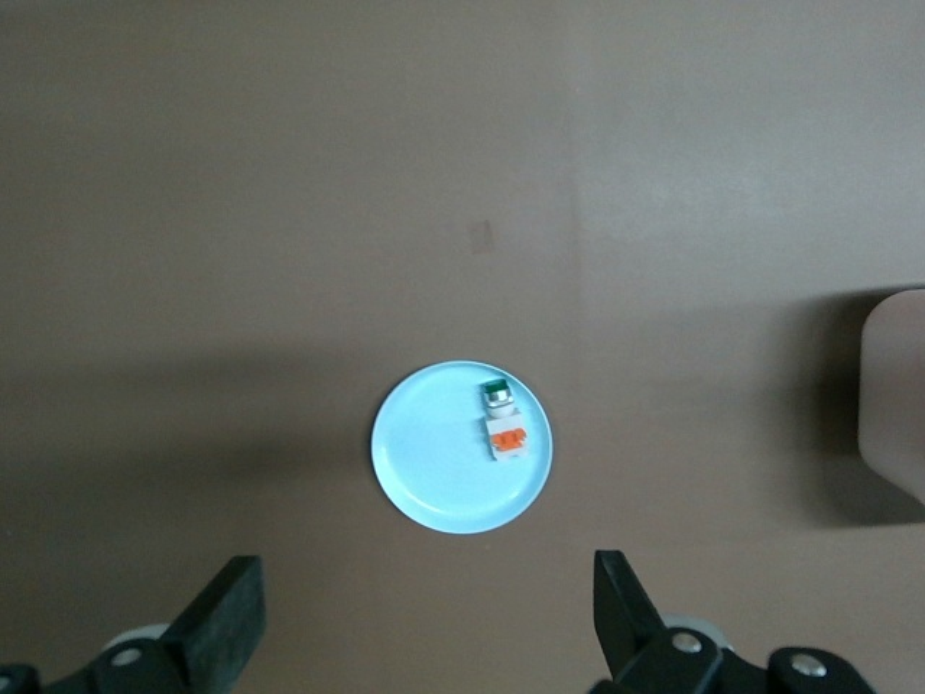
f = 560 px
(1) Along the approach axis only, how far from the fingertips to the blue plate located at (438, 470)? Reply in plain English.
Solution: 41.9 cm.
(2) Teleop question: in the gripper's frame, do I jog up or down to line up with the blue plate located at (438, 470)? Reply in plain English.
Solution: You'd move down.
